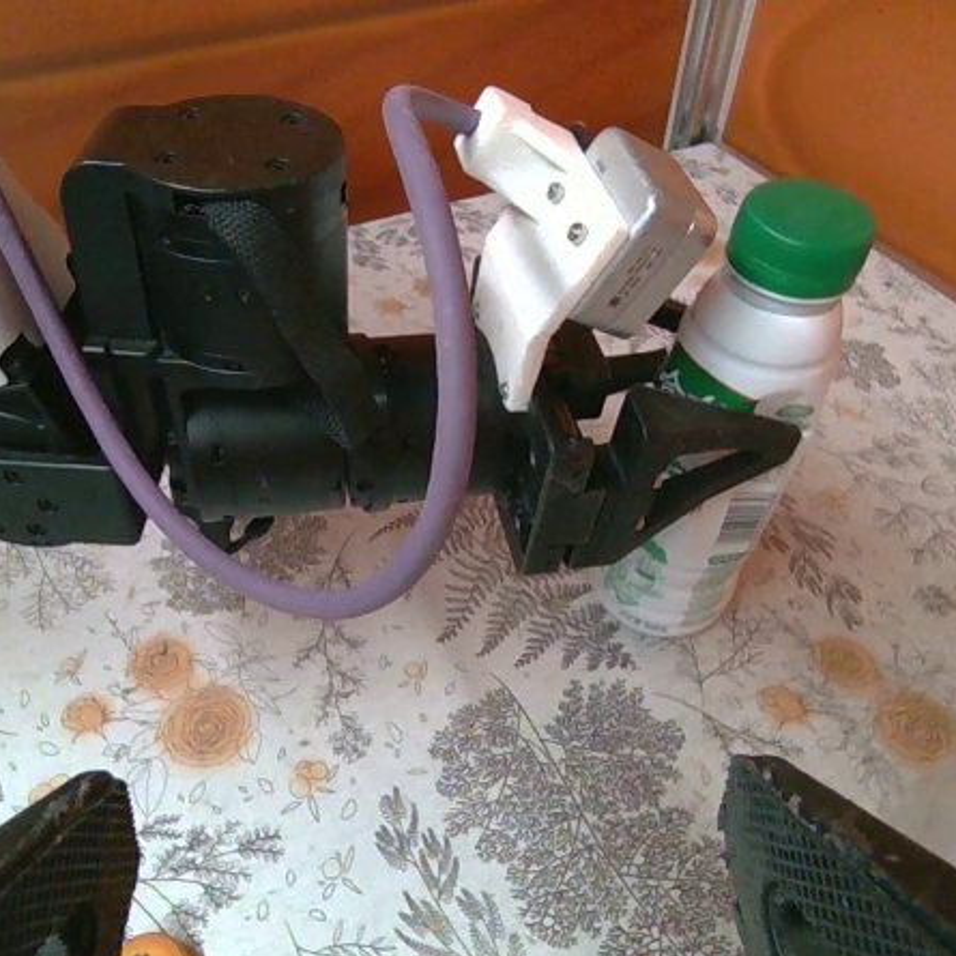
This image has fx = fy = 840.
(1) After giving the photo a quarter turn to the right, is the gripper below or above the white bottle seen at x=757, y=349?
a: above
b: below
Solution: a
(2) If the white bottle seen at x=757, y=349 were slid straight up to the top edge of the photo, would it still be in the left half?
a: no
b: yes
Solution: a
